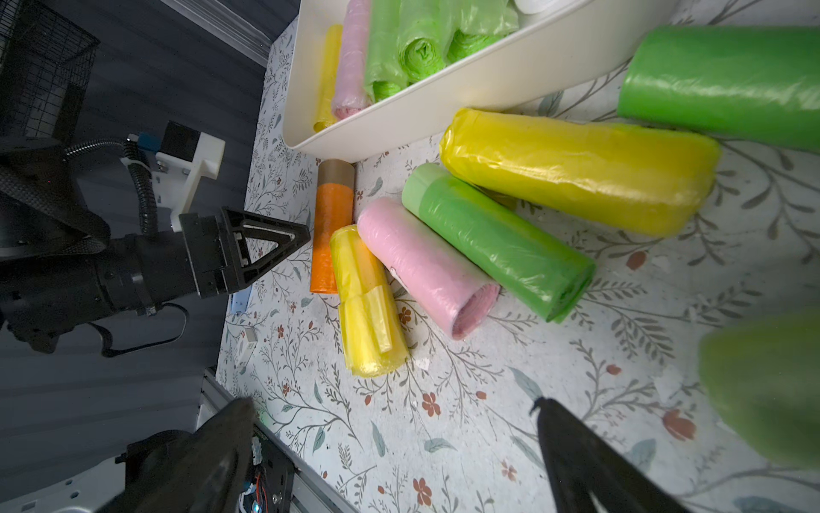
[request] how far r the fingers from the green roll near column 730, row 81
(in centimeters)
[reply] 19.5 cm from the fingertips.
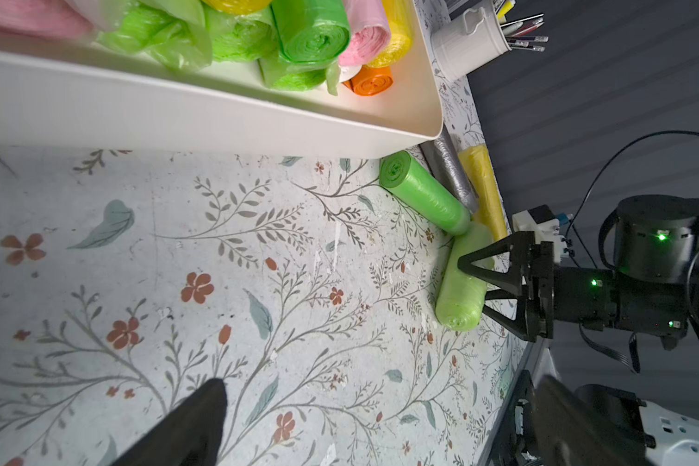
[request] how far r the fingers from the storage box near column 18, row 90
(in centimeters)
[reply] 13.4 cm from the fingertips.
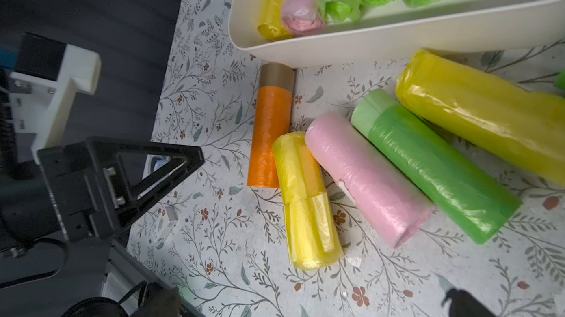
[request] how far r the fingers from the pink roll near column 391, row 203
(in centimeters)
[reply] 14.0 cm from the fingertips.
